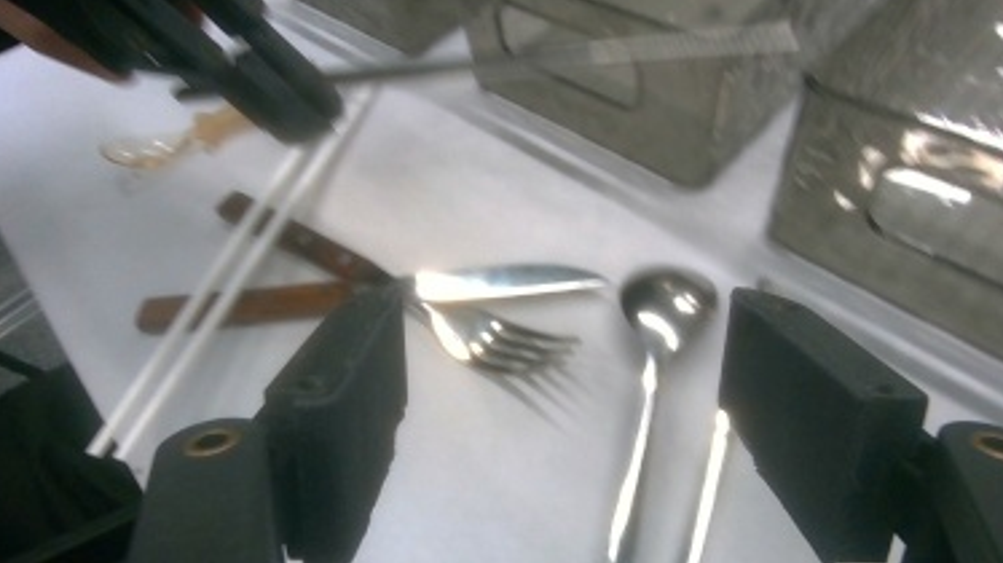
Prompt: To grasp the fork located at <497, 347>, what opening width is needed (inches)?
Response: Maybe 0.9 in.

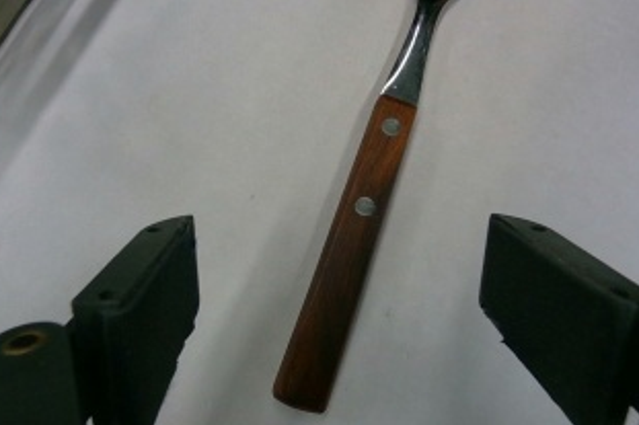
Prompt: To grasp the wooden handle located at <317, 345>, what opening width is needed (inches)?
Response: Maybe 0.6 in.

